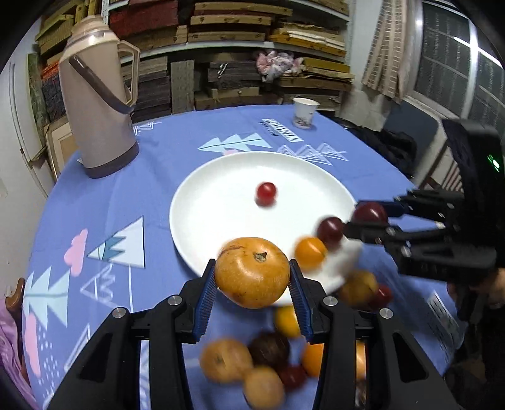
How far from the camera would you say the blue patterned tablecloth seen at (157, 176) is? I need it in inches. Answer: 13.1 inches
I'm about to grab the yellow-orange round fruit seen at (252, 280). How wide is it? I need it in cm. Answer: 4.1 centimeters
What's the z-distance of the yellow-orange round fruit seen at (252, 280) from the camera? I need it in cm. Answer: 9.4 centimeters
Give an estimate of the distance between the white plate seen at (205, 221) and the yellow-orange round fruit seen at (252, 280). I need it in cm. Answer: 17.3 centimeters
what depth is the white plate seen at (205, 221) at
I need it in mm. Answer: 254 millimeters
